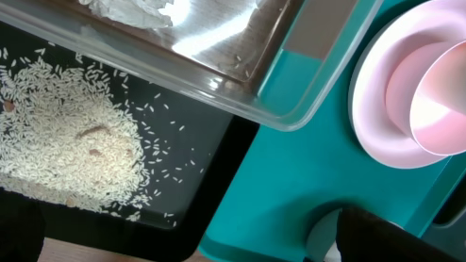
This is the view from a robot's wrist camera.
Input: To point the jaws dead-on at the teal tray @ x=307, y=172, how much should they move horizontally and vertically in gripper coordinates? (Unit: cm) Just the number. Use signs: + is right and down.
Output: (13.2, 14.8)
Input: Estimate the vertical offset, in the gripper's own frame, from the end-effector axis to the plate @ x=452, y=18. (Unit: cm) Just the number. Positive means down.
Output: -1.9
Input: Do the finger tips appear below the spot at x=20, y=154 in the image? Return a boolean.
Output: true
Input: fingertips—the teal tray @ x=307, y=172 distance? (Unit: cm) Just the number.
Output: 29.0
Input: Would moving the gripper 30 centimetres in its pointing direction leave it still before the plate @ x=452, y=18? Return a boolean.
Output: false
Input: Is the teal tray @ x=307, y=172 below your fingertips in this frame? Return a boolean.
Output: false
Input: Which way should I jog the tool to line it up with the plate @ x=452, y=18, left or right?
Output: right
